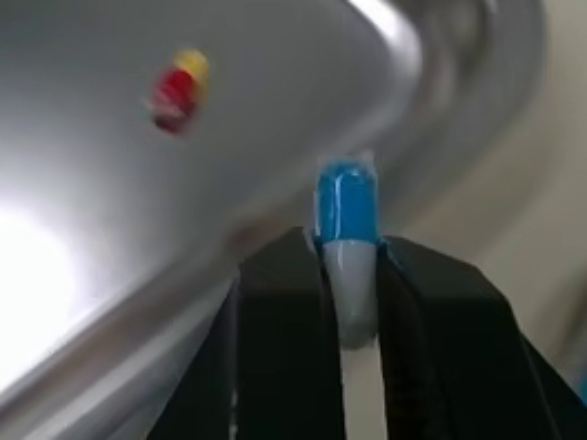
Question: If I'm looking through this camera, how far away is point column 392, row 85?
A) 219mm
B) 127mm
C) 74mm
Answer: A

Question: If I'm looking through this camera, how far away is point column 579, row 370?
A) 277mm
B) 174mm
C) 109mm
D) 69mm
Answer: B

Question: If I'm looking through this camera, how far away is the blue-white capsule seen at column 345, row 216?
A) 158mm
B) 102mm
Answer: B

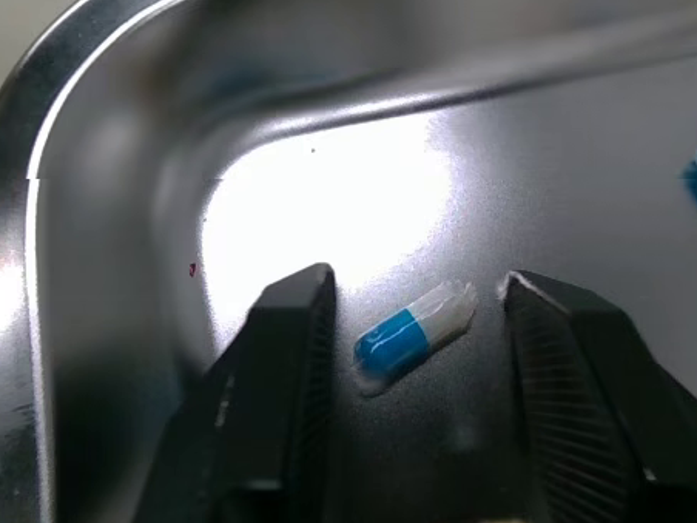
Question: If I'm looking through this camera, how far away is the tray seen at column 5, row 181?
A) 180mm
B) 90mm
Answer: B

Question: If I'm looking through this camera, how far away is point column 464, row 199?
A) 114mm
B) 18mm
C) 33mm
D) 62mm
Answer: A

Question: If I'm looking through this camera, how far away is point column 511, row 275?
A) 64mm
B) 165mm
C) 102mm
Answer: C

